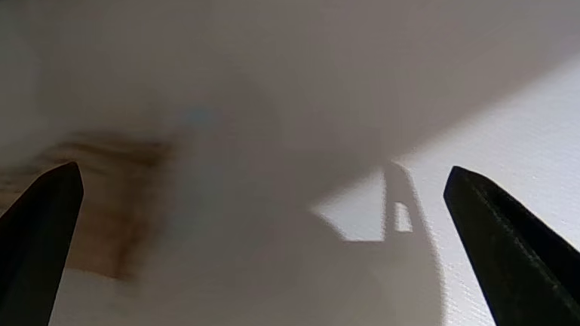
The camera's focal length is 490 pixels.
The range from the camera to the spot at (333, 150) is 20.2 centimeters.
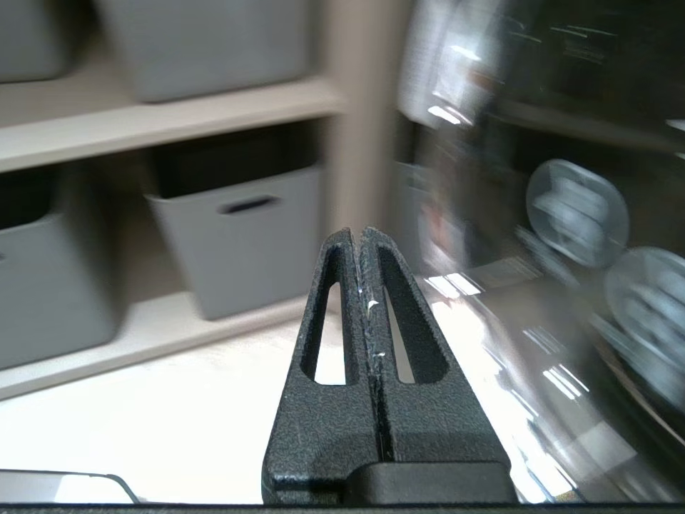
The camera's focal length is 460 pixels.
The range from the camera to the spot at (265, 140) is 86.9 centimeters.
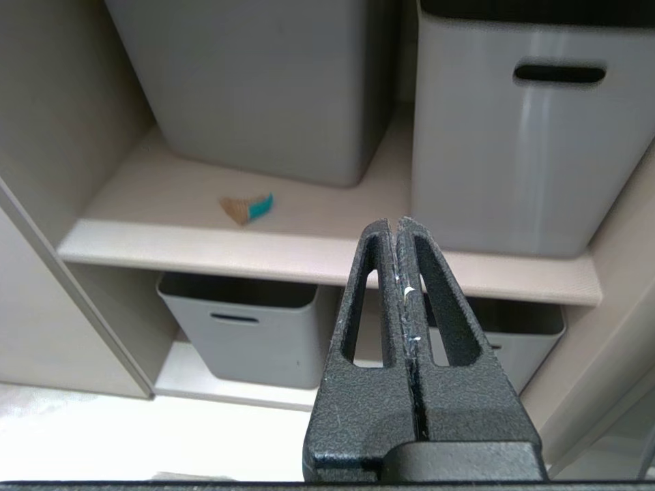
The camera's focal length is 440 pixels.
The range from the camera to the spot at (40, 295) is 67.0 centimeters.
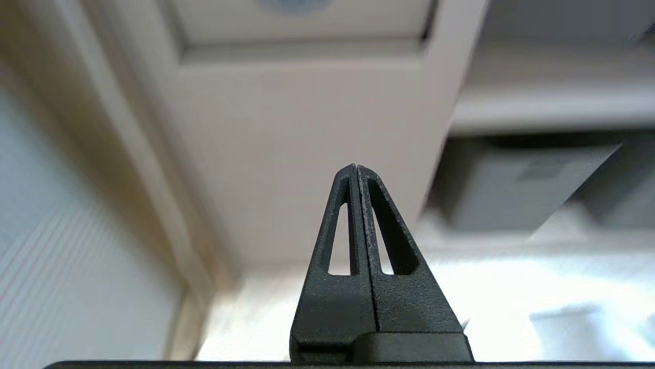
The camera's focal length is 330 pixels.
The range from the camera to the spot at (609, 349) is 69.1 centimeters.
